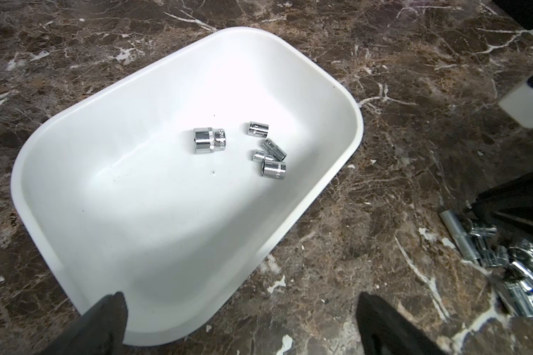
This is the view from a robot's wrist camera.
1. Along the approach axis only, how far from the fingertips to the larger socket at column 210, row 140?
0.154 m.
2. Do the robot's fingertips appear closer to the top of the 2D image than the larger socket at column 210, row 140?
No.
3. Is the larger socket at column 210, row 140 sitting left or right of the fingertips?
Left.
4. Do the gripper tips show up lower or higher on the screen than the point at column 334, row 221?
Lower.
